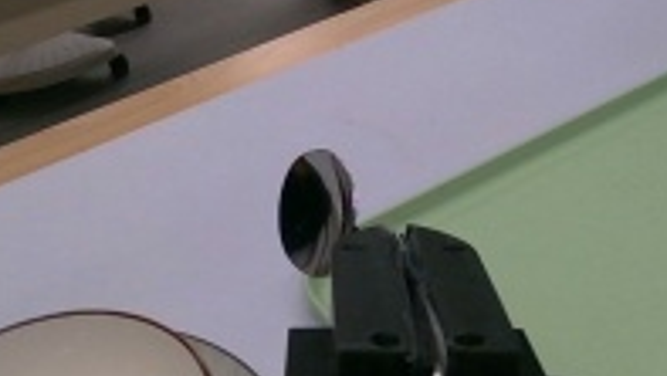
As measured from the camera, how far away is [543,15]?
546 millimetres

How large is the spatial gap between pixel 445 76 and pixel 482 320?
0.422 meters

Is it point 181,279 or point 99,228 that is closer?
point 181,279

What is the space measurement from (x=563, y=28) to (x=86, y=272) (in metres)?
0.359

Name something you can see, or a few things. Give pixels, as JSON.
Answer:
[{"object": "metal spoon", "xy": [316, 208]}]

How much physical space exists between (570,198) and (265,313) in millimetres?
164

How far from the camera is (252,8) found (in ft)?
6.894

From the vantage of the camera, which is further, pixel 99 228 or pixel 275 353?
pixel 99 228

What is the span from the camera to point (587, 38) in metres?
0.508

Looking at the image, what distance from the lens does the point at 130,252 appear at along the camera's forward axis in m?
0.391

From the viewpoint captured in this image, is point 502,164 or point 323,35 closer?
point 502,164

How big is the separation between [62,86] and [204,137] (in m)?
1.554

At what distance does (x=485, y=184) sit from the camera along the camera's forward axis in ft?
1.280

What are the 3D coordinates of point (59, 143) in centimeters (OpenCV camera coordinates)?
(-20.0, -3.1, 53.7)

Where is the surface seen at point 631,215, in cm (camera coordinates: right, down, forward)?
(14.3, 1.4, 35.5)

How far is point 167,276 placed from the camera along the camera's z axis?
0.372 m

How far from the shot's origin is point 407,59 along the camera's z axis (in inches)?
20.57

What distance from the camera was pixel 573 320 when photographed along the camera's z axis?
307 mm
